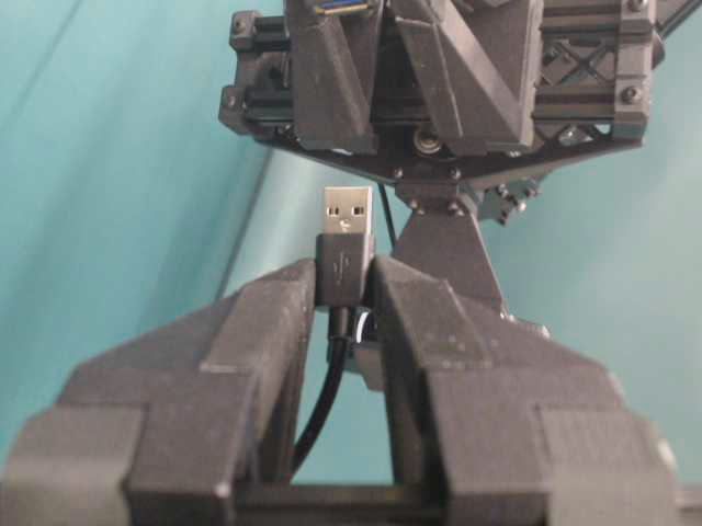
Q: How far into the scene is the spot at x=359, y=437, counting from the camera? Answer in millimetres. No need to be exact. Number only.
A: 690
Q: How far into the scene is the spot at x=343, y=425, counting from the camera? Answer in millimetres. No need to be exact. Number only.
A: 693
Q: How far into the scene is the spot at x=358, y=421, counting from the camera? Answer in millimetres. No need to be exact. Number only.
A: 694
Q: How far off is the spot at x=359, y=437 from the spot at x=358, y=421? Answer in millimetres. No need to be exact. Number only.
A: 16
